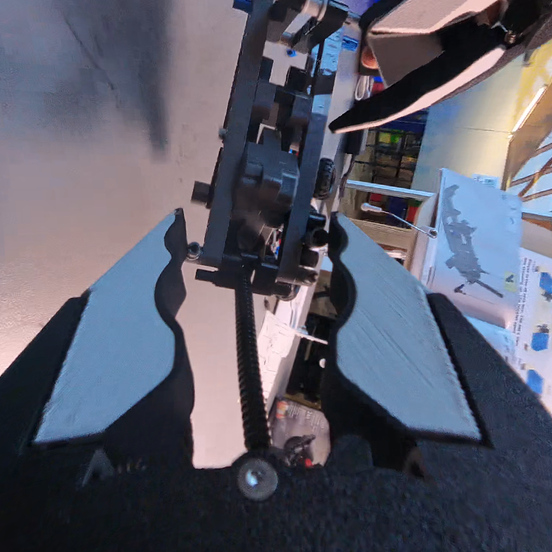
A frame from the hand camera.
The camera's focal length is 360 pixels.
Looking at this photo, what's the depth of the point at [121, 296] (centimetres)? 9 centimeters
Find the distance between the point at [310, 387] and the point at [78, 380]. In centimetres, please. 252 centimeters
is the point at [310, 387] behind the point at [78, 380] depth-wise Yes
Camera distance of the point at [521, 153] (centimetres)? 451 centimeters
